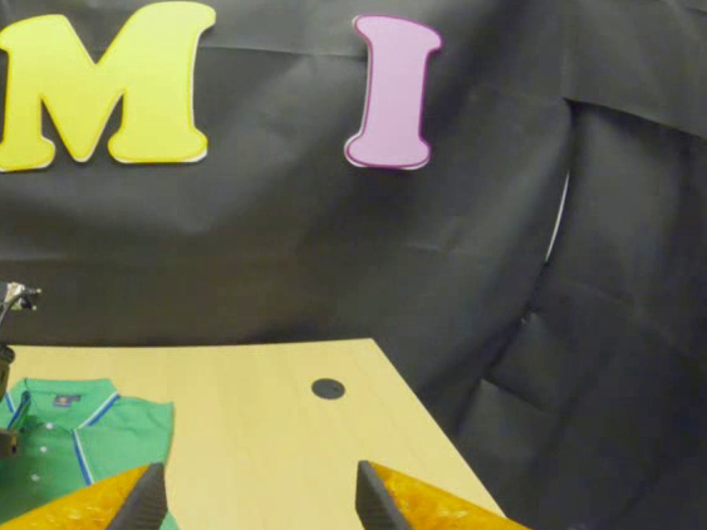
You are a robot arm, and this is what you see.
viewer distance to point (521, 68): 69.7 cm
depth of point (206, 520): 32.3 cm
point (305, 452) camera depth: 46.5 cm
